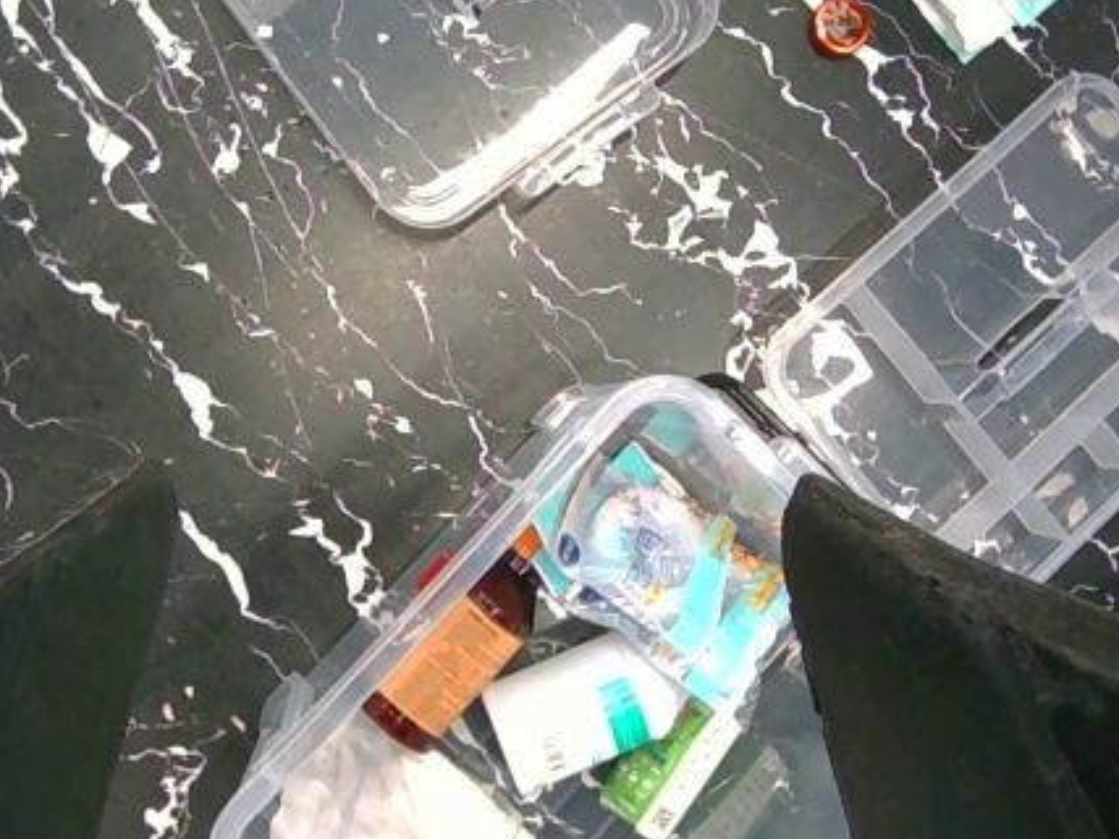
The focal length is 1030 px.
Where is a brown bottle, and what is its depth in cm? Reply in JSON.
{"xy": [483, 633], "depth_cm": 38.9}
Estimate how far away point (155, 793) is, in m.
0.42
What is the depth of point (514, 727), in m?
0.39
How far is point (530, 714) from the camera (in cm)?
39.3
